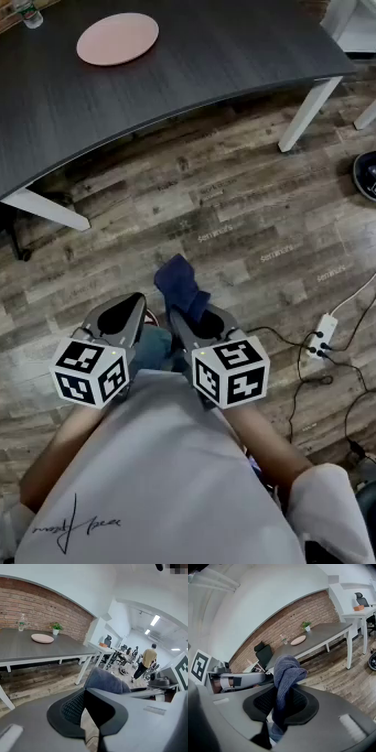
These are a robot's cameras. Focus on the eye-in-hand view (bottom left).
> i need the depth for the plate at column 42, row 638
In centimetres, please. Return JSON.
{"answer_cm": 60.5}
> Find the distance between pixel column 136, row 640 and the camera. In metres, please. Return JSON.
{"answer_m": 5.446}
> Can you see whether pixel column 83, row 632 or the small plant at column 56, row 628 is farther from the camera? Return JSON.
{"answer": "pixel column 83, row 632"}
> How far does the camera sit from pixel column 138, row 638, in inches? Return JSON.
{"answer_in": 210.4}
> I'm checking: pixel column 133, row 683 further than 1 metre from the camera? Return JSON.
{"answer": true}
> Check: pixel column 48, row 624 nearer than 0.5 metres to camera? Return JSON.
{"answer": false}
